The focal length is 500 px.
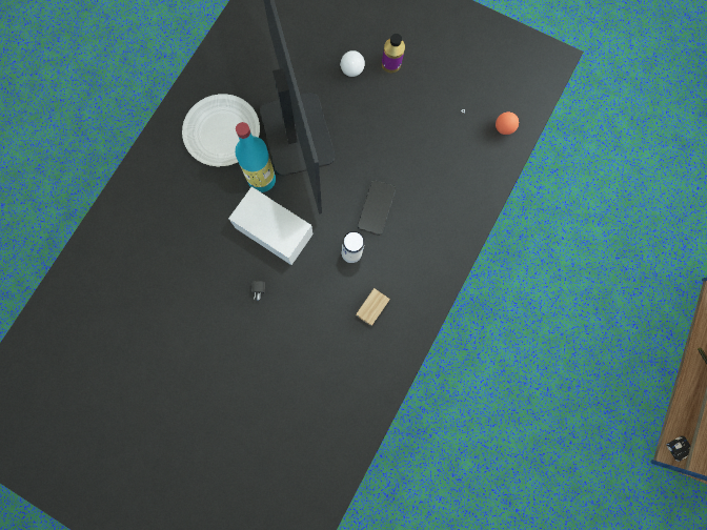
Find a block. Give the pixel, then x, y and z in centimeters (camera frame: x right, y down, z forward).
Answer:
(372, 307), at (4.7, 10.8, 127.7)

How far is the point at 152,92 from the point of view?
87.87 inches

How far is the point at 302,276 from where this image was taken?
131.1 centimetres

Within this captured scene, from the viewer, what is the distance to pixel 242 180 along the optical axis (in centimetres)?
135.4

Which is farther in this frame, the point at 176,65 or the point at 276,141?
the point at 176,65

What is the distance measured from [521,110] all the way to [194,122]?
90.7 cm

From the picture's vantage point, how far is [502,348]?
6.822 ft

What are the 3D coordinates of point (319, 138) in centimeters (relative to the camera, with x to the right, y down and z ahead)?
(-9.5, -34.8, 137.5)

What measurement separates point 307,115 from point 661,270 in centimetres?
166.2

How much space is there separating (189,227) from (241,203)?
184 millimetres

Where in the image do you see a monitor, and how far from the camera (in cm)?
(273, 124), 137.7 cm

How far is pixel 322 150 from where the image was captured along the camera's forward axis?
1.368 m

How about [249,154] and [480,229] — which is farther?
[480,229]

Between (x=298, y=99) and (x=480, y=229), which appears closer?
(x=298, y=99)

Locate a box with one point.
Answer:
[271,225]

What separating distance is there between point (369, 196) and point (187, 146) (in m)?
0.512

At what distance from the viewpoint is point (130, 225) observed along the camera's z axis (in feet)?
4.319

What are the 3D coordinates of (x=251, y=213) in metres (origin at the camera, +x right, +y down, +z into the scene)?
(-0.255, -0.127, 1.241)

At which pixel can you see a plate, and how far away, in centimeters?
[217, 128], 137.5 centimeters

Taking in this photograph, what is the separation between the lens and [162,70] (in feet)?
7.394

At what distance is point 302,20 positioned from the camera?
1.453 metres
